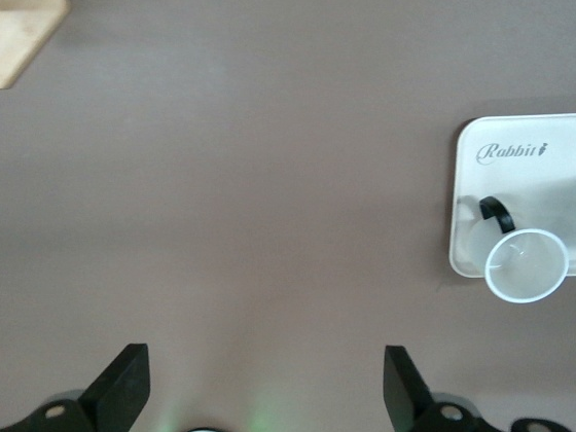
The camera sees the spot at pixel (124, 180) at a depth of 57 cm.
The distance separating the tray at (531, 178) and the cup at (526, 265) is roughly 12 cm.
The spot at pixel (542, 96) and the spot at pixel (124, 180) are 56 cm apart.
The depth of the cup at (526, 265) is 54 cm.
